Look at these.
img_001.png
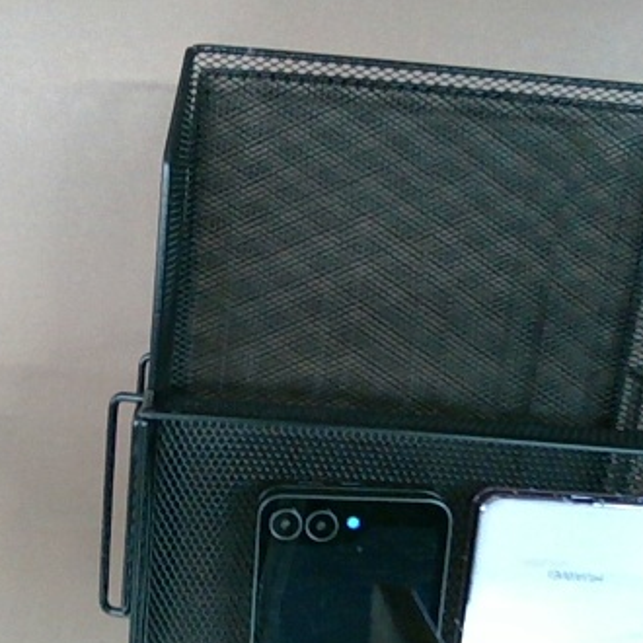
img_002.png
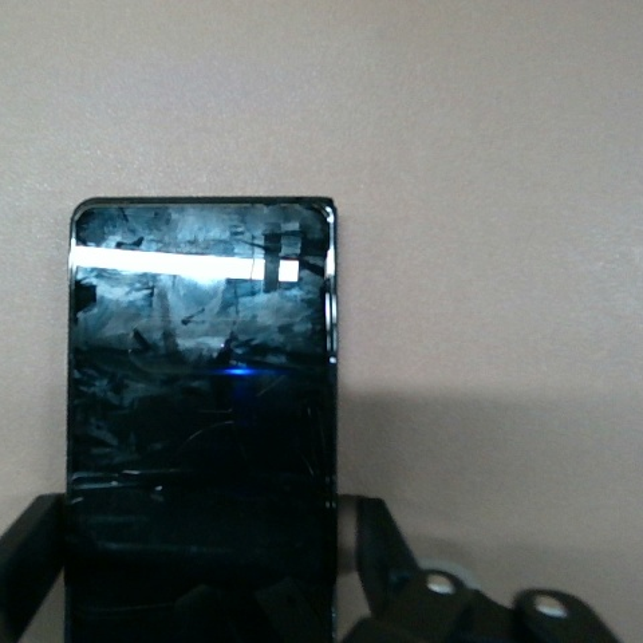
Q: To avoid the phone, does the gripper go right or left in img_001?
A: left
